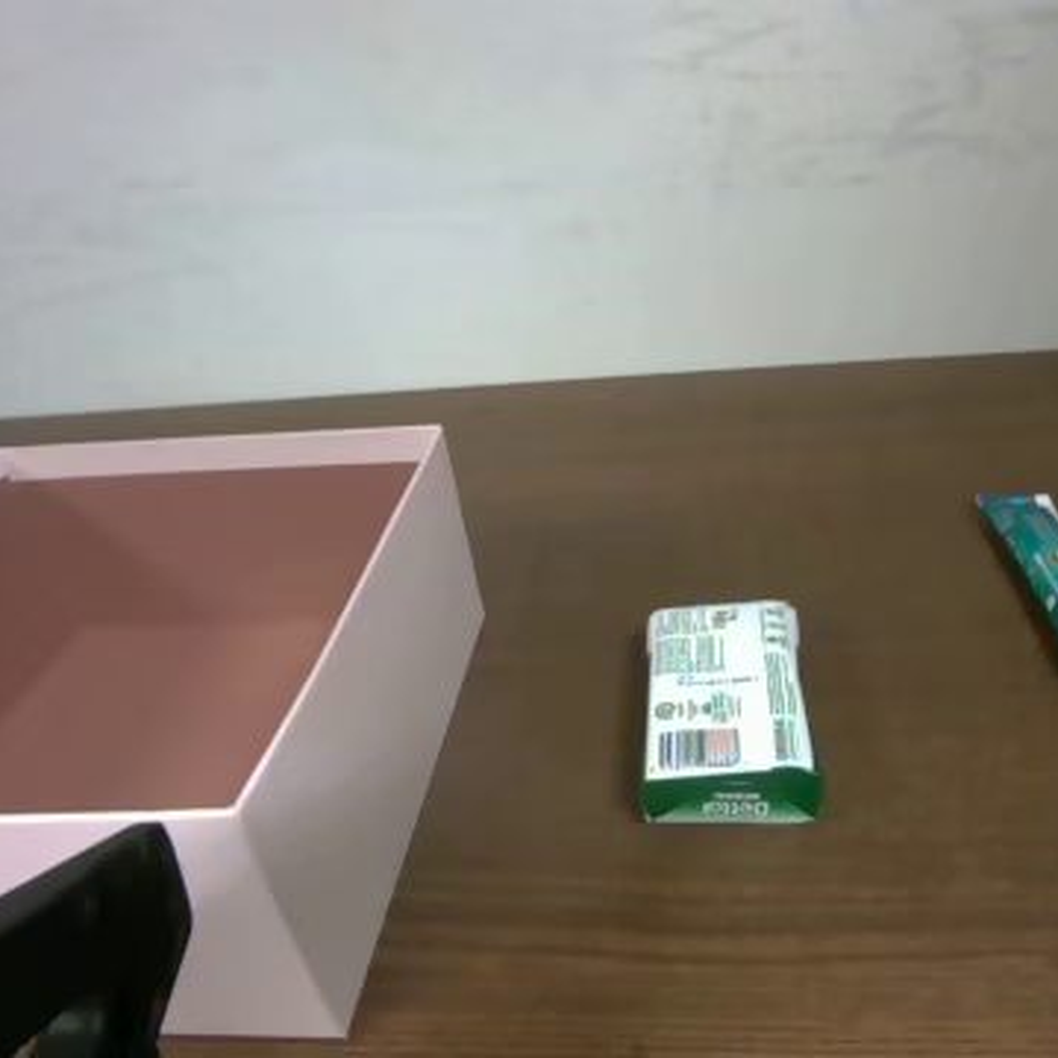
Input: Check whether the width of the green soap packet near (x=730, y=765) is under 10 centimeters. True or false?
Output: true
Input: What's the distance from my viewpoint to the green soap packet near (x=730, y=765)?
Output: That's 11.5 inches.
